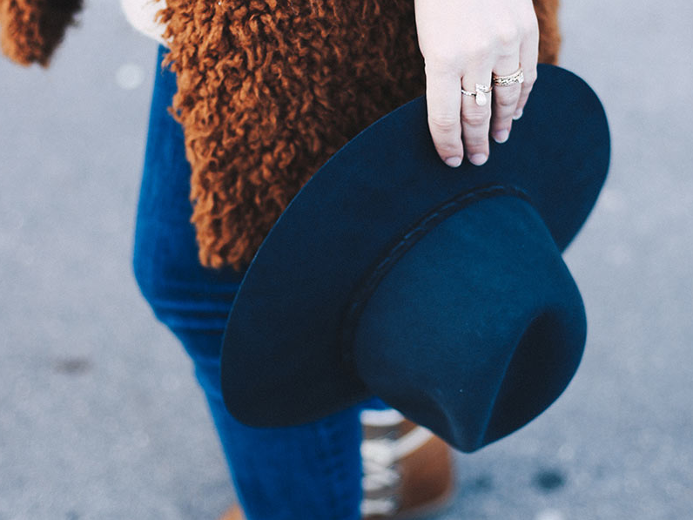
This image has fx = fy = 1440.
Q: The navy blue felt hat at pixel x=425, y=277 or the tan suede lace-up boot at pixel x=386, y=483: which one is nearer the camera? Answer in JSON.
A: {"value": "navy blue felt hat"}
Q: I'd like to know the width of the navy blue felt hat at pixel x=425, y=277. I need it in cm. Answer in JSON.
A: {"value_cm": 31.9}
